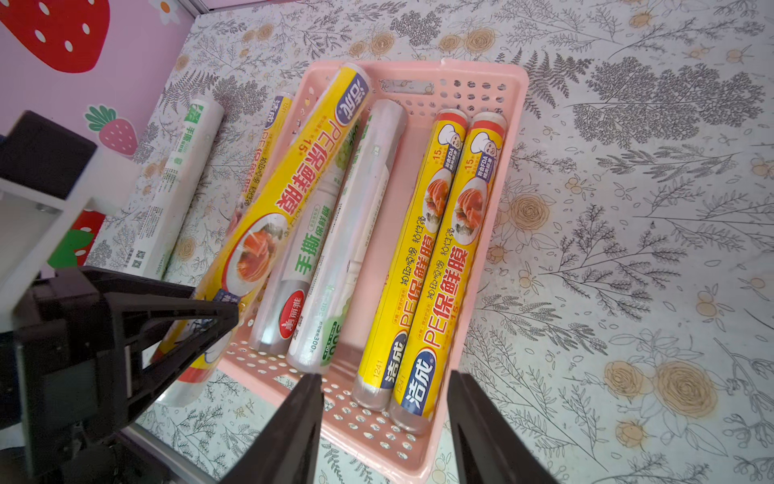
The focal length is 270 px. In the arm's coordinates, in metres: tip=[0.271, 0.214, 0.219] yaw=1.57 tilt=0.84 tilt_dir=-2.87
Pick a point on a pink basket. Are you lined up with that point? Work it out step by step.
Pink basket: at (474, 88)
Where the gripper would land, going straight down: (436, 360)
Gap right in the image ~ 0.057 m
Gap up in the image ~ 0.249 m
Image right, in the arm's axes = (cos(yaw), sin(yaw)) = (cos(1.57), sin(1.57)) = (0.001, 1.000)
Image up, in the arm's axes = (-sin(yaw), cos(yaw)) = (-1.000, 0.001)
Move = gap right * image right + gap up * image up = 0.057 * (0.001, 1.000) + 0.249 * (-1.000, 0.001) = (-0.249, 0.057) m
Goal = tip + move = (0.271, 0.214) + (-0.249, 0.057) = (0.022, 0.271) m
Distance to move = sqrt((-0.249)**2 + 0.057**2) = 0.255 m
Lined up (within 0.02 m)? 0.255 >= 0.02, so no
